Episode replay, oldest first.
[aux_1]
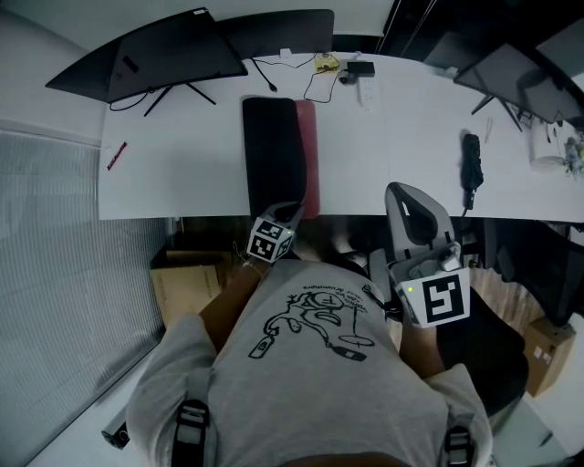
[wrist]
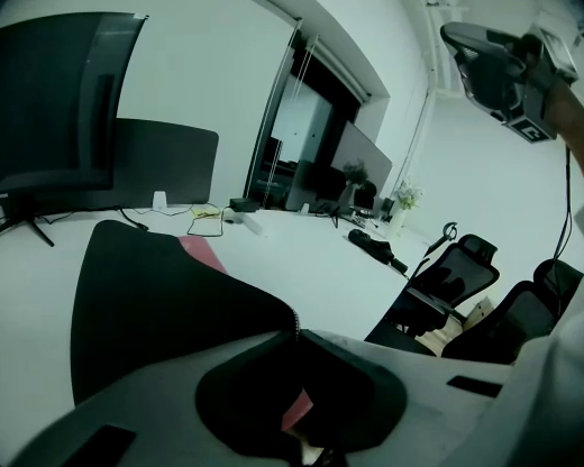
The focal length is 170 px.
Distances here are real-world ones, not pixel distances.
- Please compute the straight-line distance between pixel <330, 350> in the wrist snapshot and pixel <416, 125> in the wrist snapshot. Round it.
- roughly 109 in
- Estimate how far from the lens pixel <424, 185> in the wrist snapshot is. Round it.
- roughly 80 in
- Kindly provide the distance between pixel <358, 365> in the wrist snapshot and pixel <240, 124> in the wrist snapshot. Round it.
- roughly 35 in
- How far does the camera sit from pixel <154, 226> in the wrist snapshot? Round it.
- roughly 15 in
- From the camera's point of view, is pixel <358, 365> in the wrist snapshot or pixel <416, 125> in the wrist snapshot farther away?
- pixel <416, 125> in the wrist snapshot
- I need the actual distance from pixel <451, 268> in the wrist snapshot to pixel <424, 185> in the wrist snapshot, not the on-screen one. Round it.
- roughly 60 in
